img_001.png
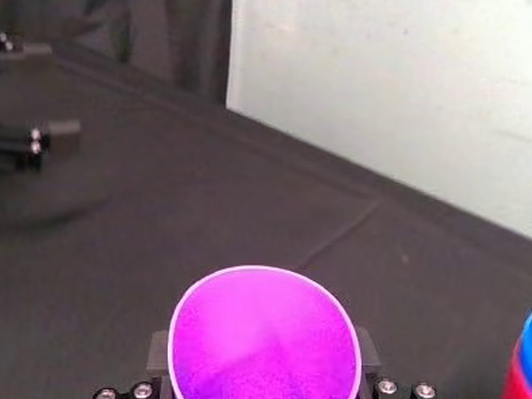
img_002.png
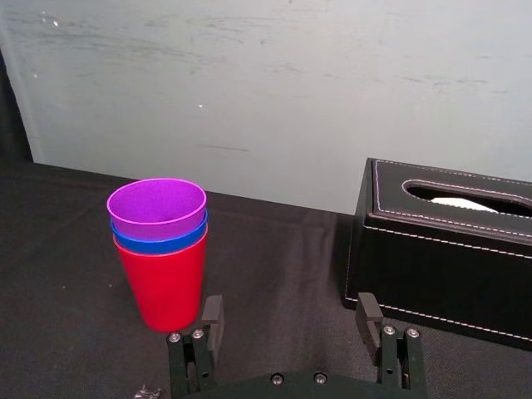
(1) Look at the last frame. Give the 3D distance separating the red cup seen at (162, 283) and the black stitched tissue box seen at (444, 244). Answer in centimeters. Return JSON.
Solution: {"estimate_cm": 19.9}
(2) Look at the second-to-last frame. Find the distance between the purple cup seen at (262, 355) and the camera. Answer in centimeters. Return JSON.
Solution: {"estimate_cm": 19.5}
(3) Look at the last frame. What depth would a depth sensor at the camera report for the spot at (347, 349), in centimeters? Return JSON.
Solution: {"estimate_cm": 24.9}
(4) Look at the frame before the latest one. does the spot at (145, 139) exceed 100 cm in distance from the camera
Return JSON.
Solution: {"estimate": false}
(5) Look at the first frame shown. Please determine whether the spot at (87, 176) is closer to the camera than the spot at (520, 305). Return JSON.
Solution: {"estimate": false}
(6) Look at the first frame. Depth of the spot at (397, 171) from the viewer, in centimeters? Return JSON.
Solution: {"estimate_cm": 79.5}
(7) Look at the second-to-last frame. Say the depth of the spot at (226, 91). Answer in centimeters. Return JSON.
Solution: {"estimate_cm": 91.2}
